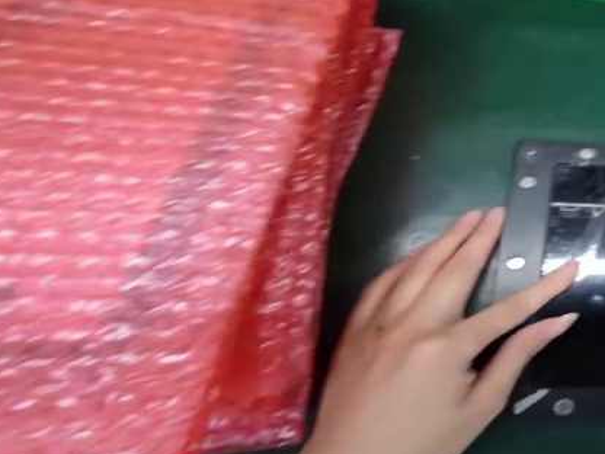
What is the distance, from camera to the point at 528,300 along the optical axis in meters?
0.235

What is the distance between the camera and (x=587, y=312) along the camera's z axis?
0.234m

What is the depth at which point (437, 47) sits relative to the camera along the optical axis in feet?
1.097

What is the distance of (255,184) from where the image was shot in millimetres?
217

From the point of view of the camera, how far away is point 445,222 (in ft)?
0.996

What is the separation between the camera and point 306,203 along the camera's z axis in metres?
0.247

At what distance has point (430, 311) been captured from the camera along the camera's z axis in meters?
0.241

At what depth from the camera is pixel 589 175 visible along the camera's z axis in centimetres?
25.3
